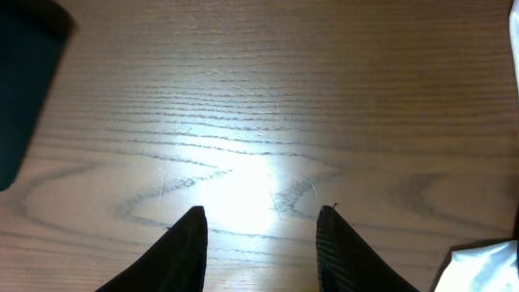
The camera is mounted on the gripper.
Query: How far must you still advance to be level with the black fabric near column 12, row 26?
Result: I'd say 5.9 in.
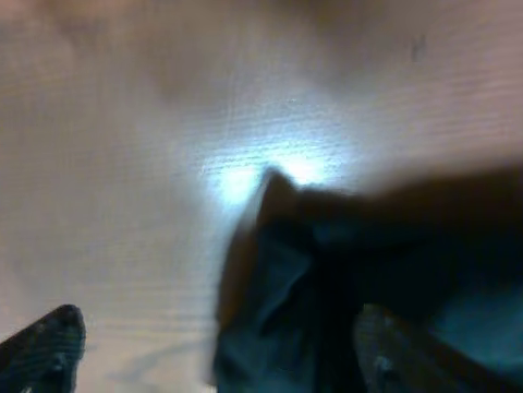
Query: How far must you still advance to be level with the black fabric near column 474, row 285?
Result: I'd say 2.4 in.
